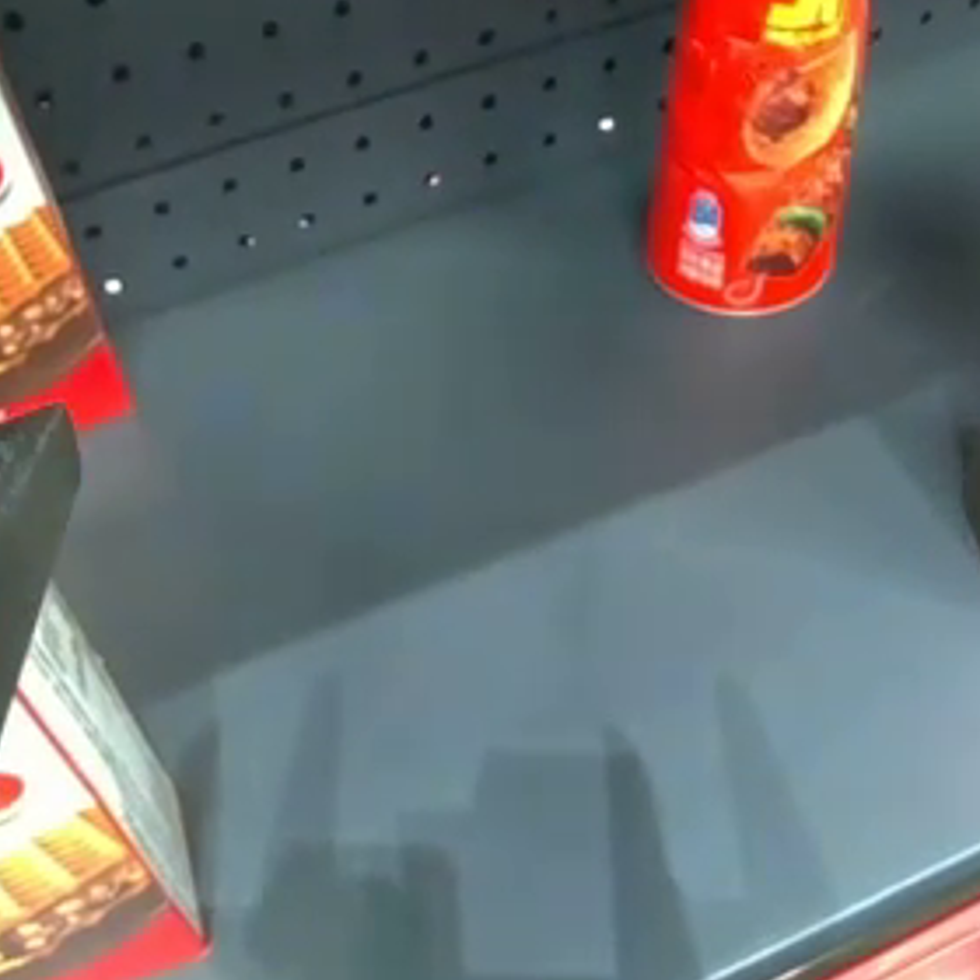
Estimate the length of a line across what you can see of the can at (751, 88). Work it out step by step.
Real size ≈ 5.4 cm
Endpoints: (673, 77), (854, 103)
Size in the image = √((854 − 673)² + (103 − 77)²) = 183 px
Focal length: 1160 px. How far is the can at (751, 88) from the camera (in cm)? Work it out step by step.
Distance from the camera = focal length × real size ÷ size in the image = 1160 × 5.4 ÷ 183 = 34.2 cm
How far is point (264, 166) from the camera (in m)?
0.398
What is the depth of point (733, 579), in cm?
33.5
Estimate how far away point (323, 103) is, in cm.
39.1
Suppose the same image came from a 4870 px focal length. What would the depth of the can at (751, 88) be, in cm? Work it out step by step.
Distance from the camera = focal length × real size ÷ size in the image = 4870 × 5.4 ÷ 183 = 143.7 cm
